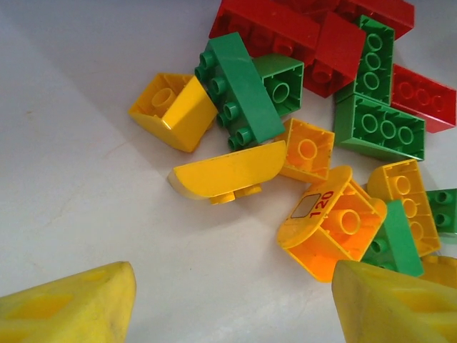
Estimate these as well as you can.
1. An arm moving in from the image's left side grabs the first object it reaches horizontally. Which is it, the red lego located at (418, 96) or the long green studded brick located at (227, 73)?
The long green studded brick
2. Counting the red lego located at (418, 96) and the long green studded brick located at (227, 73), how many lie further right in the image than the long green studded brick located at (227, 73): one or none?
One
